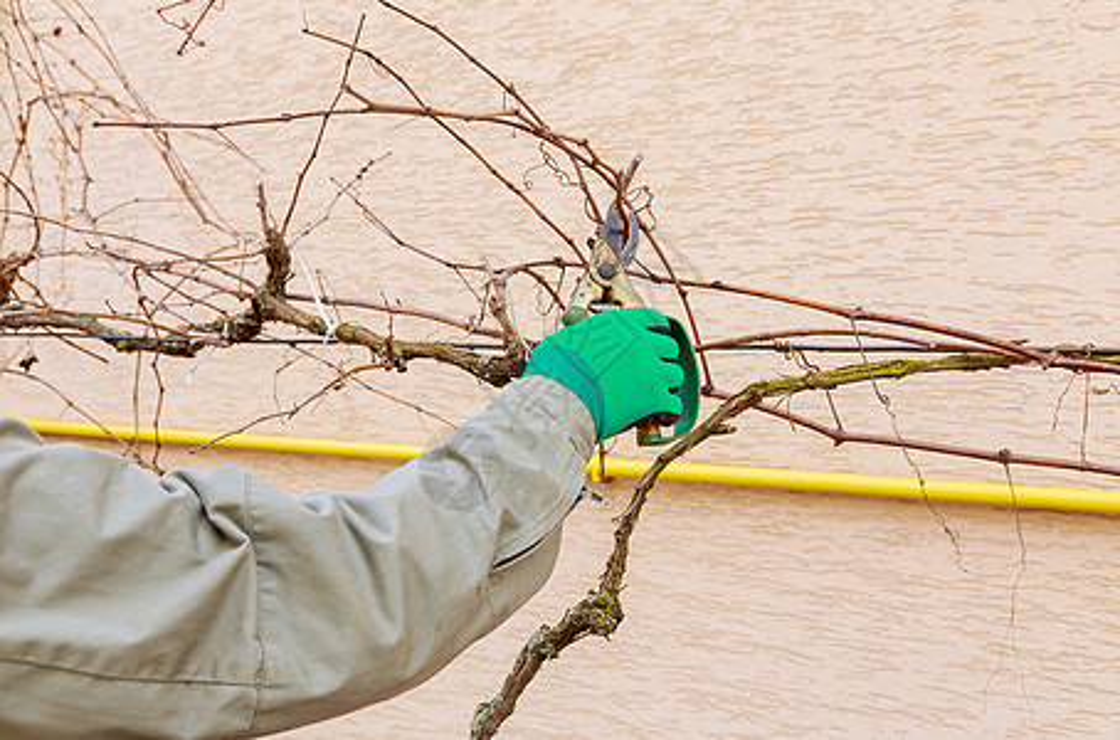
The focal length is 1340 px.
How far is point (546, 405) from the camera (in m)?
0.94
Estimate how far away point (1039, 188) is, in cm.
135.1
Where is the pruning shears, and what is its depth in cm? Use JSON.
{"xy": [622, 294], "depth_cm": 107.8}
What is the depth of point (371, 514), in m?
0.88
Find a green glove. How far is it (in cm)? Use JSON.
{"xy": [615, 366], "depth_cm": 97.9}
